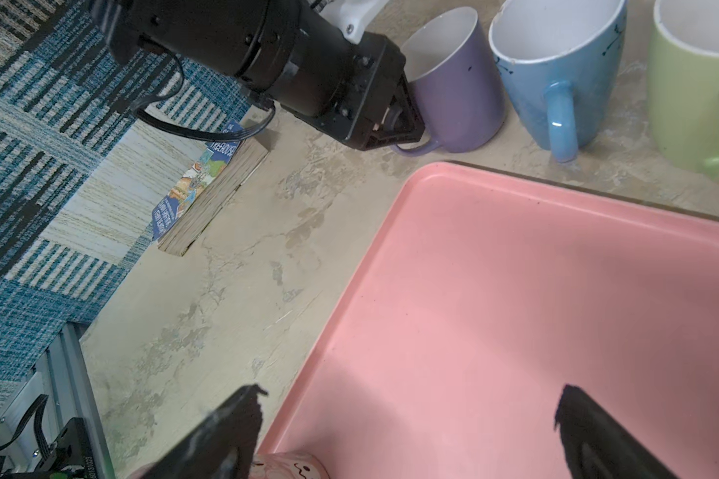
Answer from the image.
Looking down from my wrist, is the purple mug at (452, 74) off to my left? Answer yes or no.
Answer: No
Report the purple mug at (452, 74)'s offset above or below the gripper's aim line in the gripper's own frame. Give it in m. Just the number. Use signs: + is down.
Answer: -0.067
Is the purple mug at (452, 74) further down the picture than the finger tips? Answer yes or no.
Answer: No
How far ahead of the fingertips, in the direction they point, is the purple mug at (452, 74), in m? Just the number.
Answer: 0.213
